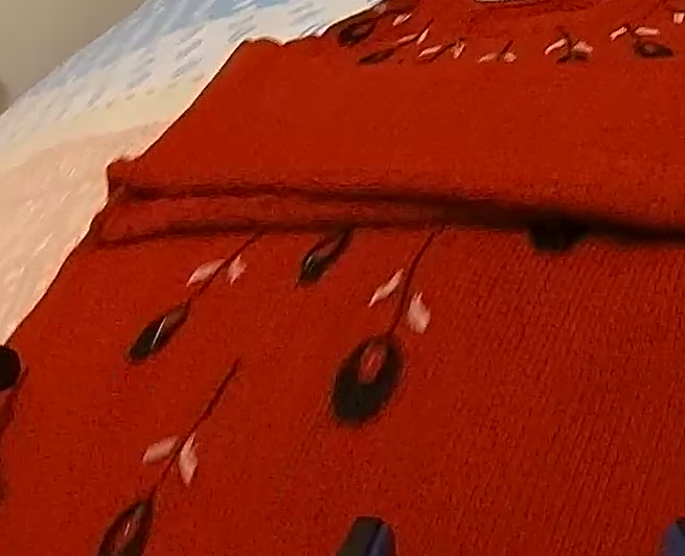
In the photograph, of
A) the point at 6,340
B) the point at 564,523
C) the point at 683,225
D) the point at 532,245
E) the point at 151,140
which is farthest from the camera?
the point at 151,140

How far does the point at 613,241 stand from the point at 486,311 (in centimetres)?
4.4

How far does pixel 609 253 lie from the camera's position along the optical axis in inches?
6.91

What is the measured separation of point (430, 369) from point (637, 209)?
0.254ft

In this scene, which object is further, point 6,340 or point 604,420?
point 6,340

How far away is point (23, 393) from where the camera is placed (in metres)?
0.258

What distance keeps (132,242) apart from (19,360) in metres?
0.082

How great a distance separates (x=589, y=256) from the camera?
177mm

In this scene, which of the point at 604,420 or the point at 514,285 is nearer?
the point at 604,420

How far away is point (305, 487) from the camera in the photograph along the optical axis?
6.16 inches

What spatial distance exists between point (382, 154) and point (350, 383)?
106mm

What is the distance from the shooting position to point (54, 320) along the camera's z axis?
291 millimetres

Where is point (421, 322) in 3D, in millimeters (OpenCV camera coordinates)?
(23, 13, 185)

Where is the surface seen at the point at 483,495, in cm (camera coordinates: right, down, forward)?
(3.0, 4.8, 13.3)

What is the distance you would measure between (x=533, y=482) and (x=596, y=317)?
52mm

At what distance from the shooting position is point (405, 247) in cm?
21.6

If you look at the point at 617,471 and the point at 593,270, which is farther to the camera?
the point at 593,270

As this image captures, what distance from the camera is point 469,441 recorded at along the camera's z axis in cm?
14.6

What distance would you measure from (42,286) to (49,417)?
5.55 inches

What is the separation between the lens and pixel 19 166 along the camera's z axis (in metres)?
0.620

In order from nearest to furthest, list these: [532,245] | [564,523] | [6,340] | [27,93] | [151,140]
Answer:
1. [564,523]
2. [532,245]
3. [6,340]
4. [151,140]
5. [27,93]

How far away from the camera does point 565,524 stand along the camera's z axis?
0.389 feet

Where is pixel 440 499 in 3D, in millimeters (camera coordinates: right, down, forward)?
(21, 49, 137)
